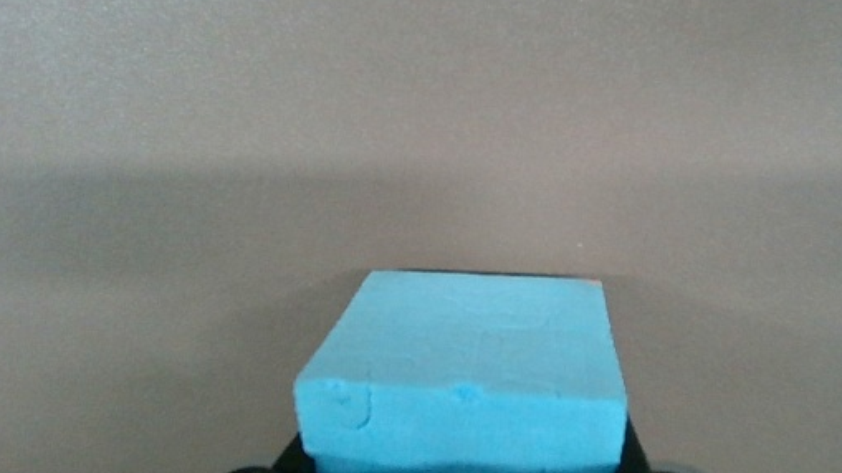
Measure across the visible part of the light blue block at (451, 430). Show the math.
True size ~ 5.8 cm
Edges: (301, 430), (624, 430)
Size in the image = 624 - 301 = 323 px
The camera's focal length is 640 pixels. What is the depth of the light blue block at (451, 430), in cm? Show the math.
Distance from the camera = focal length * true size / size in the image = 640 * 5.8 / 323 = 11.5 cm
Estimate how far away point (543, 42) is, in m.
0.168
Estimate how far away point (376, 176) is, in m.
0.172
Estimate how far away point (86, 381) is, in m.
0.178
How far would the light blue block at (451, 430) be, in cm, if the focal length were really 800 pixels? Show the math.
Distance from the camera = focal length * true size / size in the image = 800 * 5.8 / 323 = 14.4 cm
